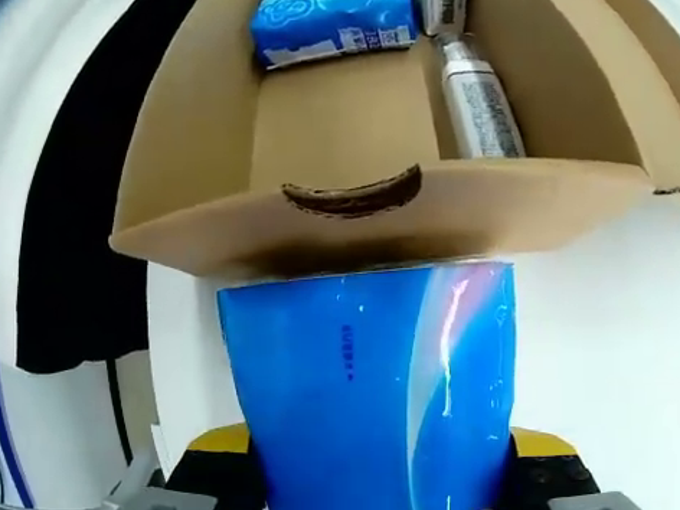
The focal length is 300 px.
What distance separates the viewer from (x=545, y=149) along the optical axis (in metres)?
0.098

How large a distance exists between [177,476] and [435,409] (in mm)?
74

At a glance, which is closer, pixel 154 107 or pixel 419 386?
pixel 419 386

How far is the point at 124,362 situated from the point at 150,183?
1490 mm

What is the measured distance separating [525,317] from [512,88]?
0.113m

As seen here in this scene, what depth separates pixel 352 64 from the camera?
177mm

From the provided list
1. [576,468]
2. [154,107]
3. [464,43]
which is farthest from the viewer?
[464,43]

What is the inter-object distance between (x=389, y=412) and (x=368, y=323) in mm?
23

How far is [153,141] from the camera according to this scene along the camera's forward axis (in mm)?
94

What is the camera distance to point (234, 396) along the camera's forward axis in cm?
15.4

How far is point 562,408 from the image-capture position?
11.0cm

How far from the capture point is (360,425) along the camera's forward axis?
67 mm

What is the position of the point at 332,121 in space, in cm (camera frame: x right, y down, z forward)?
(-0.6, -7.9, 16.9)

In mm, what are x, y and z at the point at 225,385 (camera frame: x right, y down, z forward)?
(-68, 73, 156)

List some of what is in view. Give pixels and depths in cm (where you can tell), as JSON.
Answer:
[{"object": "end wall", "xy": [319, 231], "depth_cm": 8.7}, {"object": "wipes pack", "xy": [326, 7]}, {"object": "soft blue tissue pack", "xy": [376, 418], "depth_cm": 6.7}]

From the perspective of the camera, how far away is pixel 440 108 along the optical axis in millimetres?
156

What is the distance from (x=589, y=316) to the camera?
0.117 m

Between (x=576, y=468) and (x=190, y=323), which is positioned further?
(x=190, y=323)
